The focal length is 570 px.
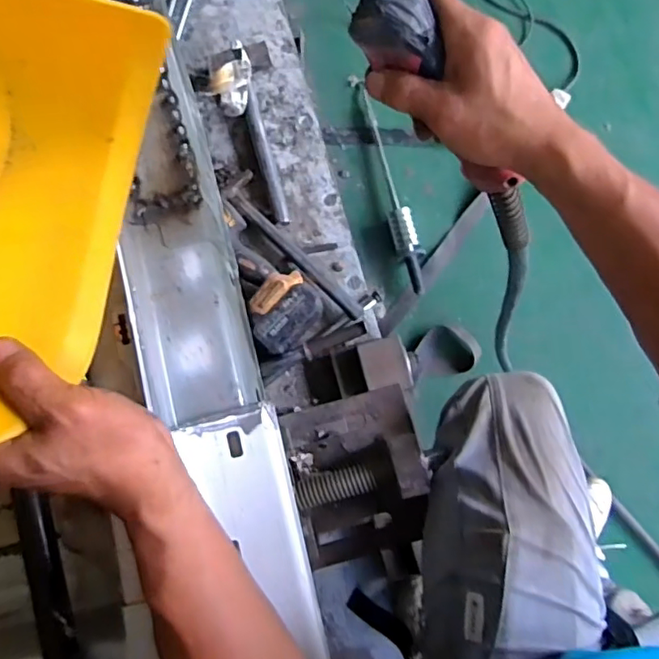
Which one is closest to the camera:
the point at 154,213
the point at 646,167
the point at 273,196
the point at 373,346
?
the point at 154,213

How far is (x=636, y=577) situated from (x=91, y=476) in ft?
4.685

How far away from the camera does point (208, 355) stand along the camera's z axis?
0.453m

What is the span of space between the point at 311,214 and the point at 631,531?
1.077 meters

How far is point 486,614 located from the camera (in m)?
0.514

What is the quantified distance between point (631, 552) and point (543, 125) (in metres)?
1.336

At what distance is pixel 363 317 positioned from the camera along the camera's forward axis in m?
0.884

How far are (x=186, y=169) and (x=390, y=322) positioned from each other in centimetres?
100.3

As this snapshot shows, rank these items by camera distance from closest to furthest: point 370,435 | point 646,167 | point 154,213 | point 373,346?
point 154,213 → point 370,435 → point 373,346 → point 646,167

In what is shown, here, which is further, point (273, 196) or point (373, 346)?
point (273, 196)

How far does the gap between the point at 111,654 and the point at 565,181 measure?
1.553 feet

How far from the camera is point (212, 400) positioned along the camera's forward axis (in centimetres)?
44.8

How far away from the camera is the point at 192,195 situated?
47.4cm

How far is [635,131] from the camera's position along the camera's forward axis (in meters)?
1.483

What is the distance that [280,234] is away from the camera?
930mm

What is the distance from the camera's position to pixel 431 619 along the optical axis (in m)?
0.565

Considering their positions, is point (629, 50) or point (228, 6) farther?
point (629, 50)

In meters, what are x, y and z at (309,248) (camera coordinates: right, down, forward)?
(-0.033, -0.133, 0.938)

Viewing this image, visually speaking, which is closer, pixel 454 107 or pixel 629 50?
pixel 454 107

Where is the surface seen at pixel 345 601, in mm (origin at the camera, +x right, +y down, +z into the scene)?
(24, 412, 857)

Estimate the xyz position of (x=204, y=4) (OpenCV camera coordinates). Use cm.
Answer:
(-22.5, -58.5, 102.0)

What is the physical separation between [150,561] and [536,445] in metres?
0.387

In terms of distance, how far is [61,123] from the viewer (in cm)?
31.8
